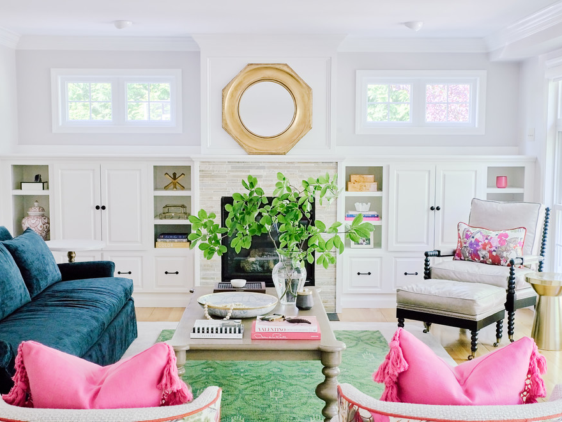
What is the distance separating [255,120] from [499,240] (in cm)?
226

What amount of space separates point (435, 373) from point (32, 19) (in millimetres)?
4483

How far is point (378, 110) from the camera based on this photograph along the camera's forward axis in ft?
19.2

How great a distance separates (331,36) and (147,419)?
441 centimetres

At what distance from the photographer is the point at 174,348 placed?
2.82m

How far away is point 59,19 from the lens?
487 centimetres

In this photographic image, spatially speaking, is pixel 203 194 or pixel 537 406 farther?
pixel 203 194

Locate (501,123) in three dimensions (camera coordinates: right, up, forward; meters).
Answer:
(2.09, 0.83, 5.85)

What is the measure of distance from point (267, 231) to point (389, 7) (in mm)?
2193

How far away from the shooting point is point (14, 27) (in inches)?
205

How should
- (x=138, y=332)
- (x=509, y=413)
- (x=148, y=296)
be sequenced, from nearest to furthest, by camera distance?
1. (x=509, y=413)
2. (x=138, y=332)
3. (x=148, y=296)

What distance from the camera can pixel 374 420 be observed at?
152 centimetres

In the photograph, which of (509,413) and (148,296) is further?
(148,296)

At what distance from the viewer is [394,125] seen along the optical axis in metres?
5.86

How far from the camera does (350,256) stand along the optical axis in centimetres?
552

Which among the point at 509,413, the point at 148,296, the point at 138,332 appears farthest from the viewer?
the point at 148,296

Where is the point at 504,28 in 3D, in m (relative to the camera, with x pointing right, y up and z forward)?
(1.86, 1.52, 5.14)

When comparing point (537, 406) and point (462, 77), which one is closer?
point (537, 406)

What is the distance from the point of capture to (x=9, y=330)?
120 inches

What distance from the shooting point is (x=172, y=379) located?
1.57 meters

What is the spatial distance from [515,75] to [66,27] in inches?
161

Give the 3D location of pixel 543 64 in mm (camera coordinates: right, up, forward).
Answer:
(2223, 1238, 5243)

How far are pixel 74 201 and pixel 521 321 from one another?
156 inches
